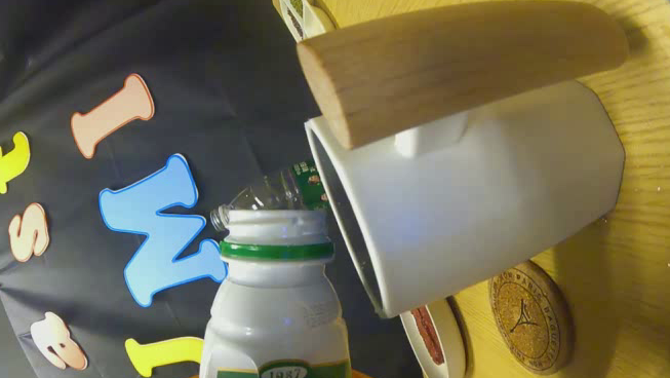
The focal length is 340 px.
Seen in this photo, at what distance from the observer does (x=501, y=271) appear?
100mm

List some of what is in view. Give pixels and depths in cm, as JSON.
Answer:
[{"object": "bottle", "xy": [275, 371], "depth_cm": 8.7}, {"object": "cup", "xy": [476, 201], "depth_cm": 8.7}]

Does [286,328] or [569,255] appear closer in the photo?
[286,328]

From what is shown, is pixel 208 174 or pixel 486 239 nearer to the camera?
pixel 486 239

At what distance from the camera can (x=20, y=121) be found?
0.720 meters

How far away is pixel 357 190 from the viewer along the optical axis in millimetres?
84

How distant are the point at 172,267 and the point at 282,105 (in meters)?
0.507

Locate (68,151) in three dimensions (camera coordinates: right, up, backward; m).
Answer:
(-0.729, 0.157, -0.725)

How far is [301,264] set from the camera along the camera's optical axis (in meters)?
0.103

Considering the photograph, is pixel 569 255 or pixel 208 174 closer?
pixel 569 255

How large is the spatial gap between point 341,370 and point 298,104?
72.0cm

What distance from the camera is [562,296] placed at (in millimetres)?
155

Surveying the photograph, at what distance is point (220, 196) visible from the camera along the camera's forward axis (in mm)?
724

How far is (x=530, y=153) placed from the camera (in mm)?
87

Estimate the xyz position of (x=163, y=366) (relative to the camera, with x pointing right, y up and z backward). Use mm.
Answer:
(-433, -516, -669)

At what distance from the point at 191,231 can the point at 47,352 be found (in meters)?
0.740

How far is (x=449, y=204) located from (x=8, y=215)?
4.010 ft

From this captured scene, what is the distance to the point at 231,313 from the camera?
3.79 inches
